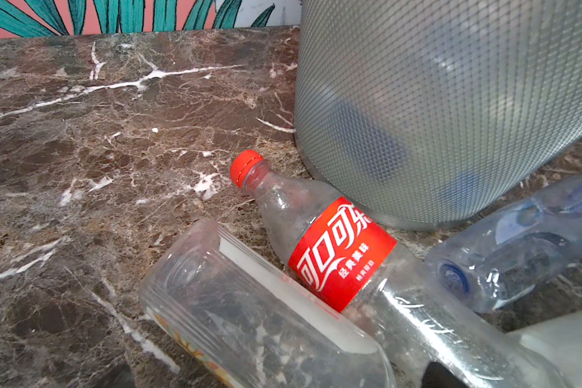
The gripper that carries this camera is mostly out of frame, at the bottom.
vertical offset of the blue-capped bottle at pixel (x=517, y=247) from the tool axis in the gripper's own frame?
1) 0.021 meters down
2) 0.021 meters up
1

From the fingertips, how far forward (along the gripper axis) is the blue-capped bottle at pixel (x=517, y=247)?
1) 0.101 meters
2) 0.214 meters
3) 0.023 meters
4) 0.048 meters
1

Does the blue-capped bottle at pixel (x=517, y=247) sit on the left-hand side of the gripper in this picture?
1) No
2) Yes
1

